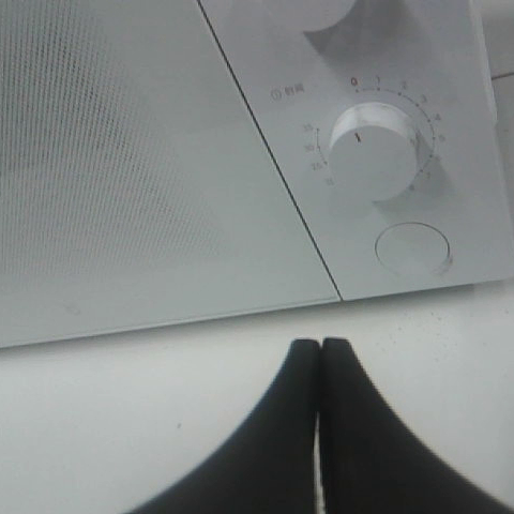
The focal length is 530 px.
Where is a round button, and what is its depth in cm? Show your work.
Location: (412, 247)
Edges: (375, 250), (449, 250)
Size in the image = 449 - 375 = 74 px
Physical size ≈ 3.5 cm
Distance from the camera = focal length · physical size / size in the image = 530 · 3.5 / 74 = 25.1 cm
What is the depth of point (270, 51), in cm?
20.1
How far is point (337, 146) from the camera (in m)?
0.206
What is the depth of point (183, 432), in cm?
29.8
